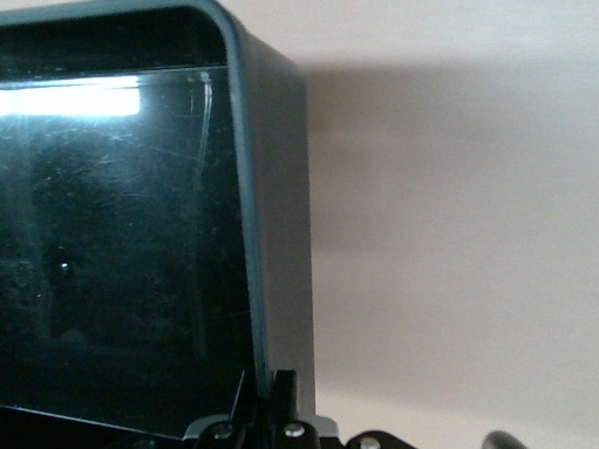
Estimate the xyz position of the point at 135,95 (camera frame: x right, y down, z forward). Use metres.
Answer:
(-0.082, -0.064, 0.226)

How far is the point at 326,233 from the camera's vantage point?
1.134 feet

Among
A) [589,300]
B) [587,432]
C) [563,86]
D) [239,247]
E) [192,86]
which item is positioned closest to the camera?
[192,86]

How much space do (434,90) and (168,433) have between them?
26.1 centimetres

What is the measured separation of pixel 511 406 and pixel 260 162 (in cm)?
32.6

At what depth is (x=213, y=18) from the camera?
0.108 metres

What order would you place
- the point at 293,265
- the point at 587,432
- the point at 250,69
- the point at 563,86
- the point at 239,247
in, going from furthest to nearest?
the point at 587,432 > the point at 563,86 > the point at 239,247 > the point at 293,265 > the point at 250,69

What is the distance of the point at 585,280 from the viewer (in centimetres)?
30.1

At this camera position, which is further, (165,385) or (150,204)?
(165,385)

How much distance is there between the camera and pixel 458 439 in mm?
373

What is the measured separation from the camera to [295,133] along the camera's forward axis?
17.1cm

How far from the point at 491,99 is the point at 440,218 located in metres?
0.084

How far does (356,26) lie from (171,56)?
150mm

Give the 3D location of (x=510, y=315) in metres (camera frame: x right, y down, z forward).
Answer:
(0.152, 0.066, 0.324)

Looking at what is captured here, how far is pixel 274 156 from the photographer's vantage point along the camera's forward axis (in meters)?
0.138

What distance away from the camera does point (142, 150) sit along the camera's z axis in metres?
0.235

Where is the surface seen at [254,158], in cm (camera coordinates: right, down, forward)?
(-1.2, -1.7, 11.9)

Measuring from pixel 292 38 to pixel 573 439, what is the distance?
361 mm

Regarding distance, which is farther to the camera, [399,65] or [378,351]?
[378,351]

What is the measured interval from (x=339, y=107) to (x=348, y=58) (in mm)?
32

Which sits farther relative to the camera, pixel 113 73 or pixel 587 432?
pixel 587 432

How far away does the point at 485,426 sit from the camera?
360 mm

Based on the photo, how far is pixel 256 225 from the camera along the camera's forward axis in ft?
0.404
